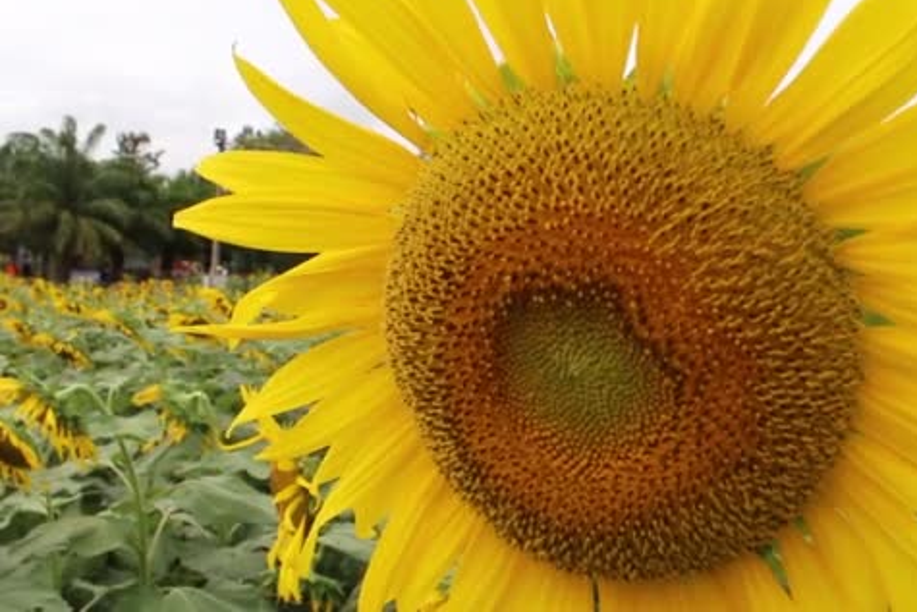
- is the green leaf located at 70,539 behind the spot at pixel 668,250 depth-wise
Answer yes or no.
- Yes.
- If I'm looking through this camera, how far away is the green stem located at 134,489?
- 2.56 metres.
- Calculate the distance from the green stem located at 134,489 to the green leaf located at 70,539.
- 0.11 metres.
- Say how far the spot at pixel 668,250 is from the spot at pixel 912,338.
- 0.21 metres.
